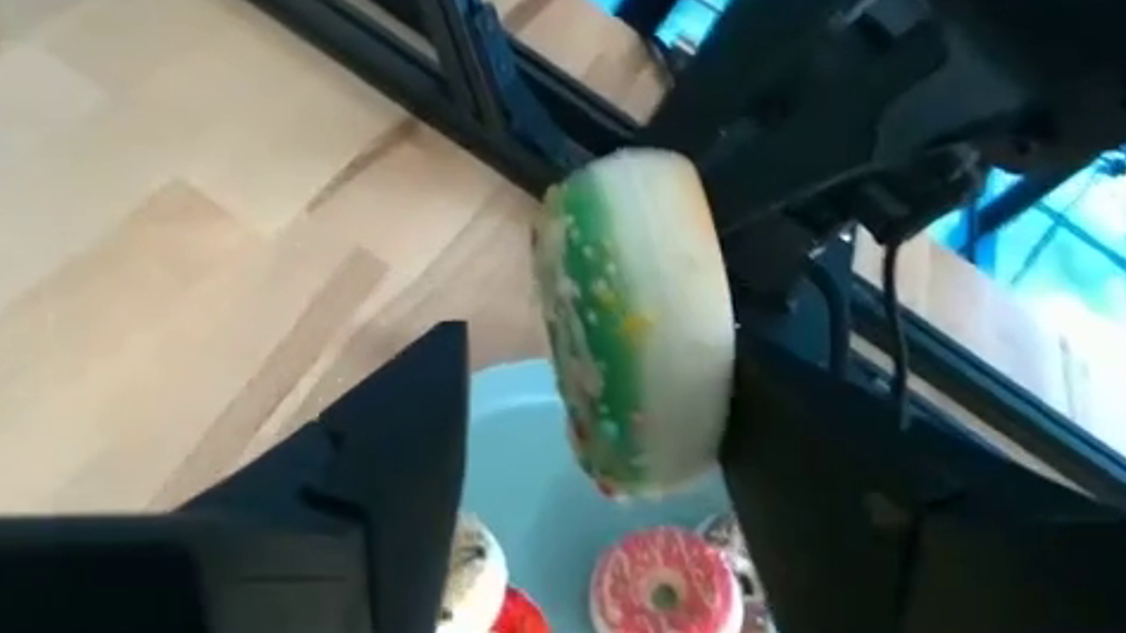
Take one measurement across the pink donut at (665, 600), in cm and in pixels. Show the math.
Actual size ≈ 4.7 cm
Edge pixels: (593, 585), (736, 585)
Apparent size = 736 - 593 = 143 px
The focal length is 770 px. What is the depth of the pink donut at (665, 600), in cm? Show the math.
Depth = focal length × actual size / apparent size = 770 × 4.7 / 143 = 25.3 cm
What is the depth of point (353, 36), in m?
0.37
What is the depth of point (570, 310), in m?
0.10
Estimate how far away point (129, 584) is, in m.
0.04
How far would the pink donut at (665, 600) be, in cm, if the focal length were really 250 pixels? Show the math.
Depth = focal length × actual size / apparent size = 250 × 4.7 / 143 = 8.2 cm
